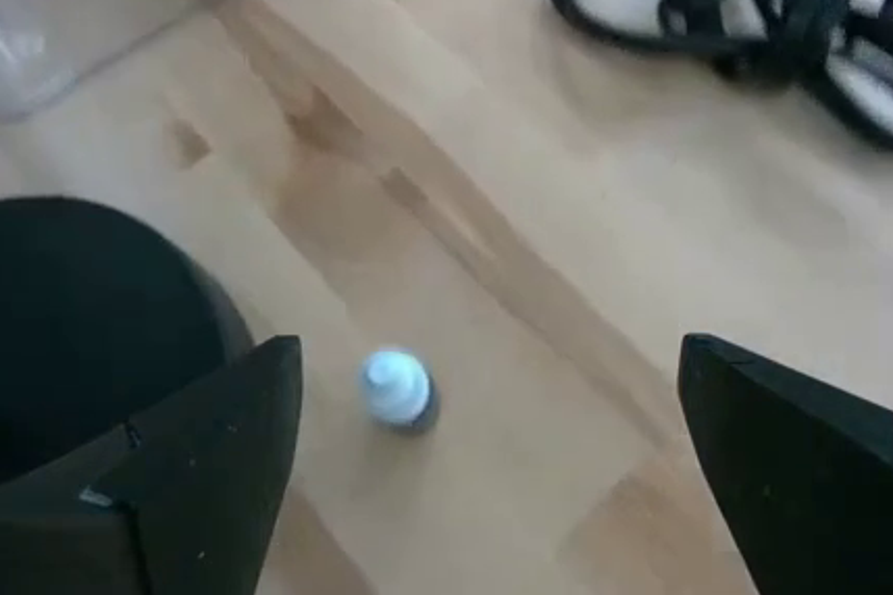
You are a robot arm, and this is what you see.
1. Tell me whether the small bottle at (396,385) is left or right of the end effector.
left
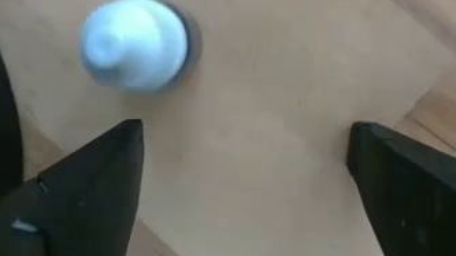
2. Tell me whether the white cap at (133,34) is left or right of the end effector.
left
